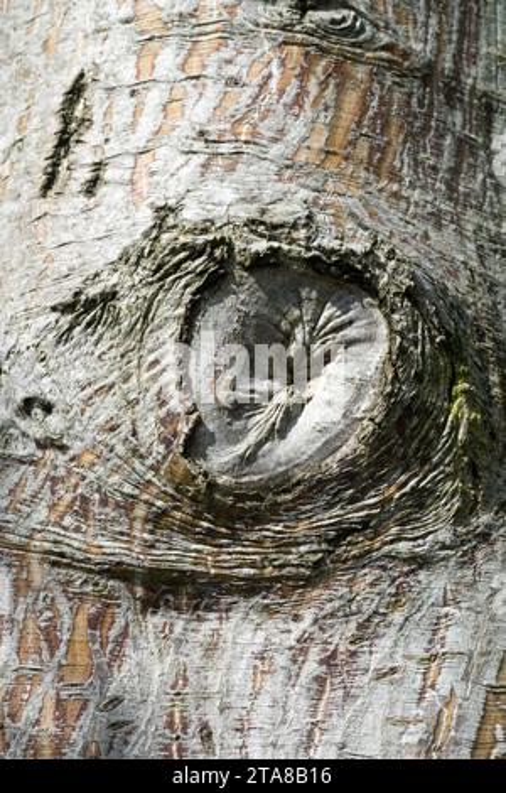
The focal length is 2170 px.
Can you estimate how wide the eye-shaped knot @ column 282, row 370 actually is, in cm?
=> 8
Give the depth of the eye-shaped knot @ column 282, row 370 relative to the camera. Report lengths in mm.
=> 802
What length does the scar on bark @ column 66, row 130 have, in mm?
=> 52
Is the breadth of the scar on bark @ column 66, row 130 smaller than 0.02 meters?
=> Yes.
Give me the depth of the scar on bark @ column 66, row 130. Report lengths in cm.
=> 85
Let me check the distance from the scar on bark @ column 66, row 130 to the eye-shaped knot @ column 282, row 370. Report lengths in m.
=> 0.14
